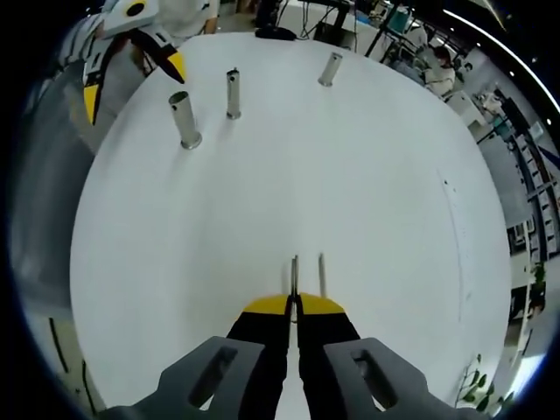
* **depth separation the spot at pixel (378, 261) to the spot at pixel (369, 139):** 6.1 centimetres
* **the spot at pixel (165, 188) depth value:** 15.6 centimetres
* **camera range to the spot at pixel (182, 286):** 13.2 centimetres
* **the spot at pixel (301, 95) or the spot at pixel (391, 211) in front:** the spot at pixel (391, 211)
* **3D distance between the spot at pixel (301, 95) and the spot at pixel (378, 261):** 24.9 centimetres
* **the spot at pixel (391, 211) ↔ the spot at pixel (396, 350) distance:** 17.1 centimetres
